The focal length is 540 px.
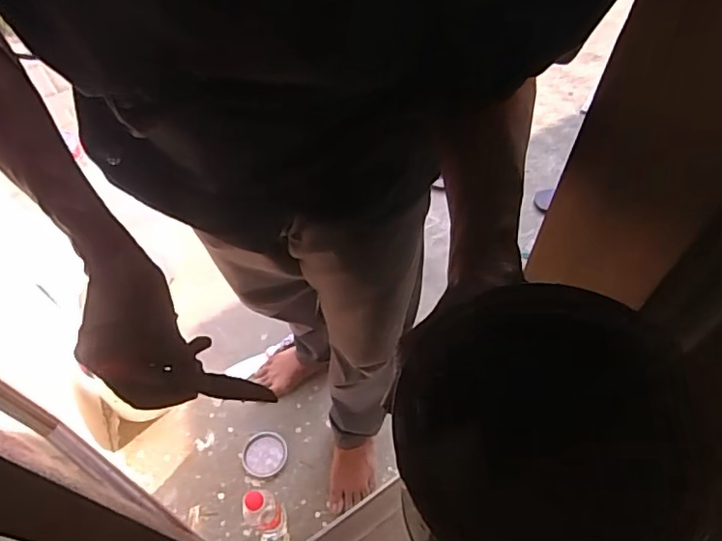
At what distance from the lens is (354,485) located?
1092 millimetres

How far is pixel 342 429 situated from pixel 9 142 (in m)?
0.844

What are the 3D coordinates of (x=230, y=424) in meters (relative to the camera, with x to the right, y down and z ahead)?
(-0.287, 0.338, 1.196)

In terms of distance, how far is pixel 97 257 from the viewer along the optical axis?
411 millimetres

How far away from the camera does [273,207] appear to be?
498mm

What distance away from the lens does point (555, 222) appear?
0.395 m

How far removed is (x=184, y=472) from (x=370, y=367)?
57.7 cm

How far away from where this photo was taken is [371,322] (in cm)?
70.6

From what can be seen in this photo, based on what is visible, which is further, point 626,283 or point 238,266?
point 238,266

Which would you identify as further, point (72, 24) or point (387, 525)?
point (387, 525)

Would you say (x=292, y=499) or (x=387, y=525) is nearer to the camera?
(x=387, y=525)

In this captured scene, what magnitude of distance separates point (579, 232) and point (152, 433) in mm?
1073

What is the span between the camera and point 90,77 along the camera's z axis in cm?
37.9

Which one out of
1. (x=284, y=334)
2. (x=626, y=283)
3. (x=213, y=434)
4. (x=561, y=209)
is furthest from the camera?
(x=284, y=334)

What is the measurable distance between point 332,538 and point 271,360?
56.2 centimetres

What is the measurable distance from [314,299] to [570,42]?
0.740 metres

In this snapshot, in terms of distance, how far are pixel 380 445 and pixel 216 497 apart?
347 mm

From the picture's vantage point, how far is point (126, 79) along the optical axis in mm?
394

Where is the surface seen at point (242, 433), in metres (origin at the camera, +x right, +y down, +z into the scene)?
(-0.259, 0.354, 1.186)

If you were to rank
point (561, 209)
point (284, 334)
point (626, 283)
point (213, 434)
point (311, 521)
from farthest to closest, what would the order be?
point (284, 334) → point (213, 434) → point (311, 521) → point (561, 209) → point (626, 283)

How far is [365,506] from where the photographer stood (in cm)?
77.1

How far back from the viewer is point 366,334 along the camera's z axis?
730mm

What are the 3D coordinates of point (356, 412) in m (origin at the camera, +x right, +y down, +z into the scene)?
(-0.009, 0.272, 1.049)
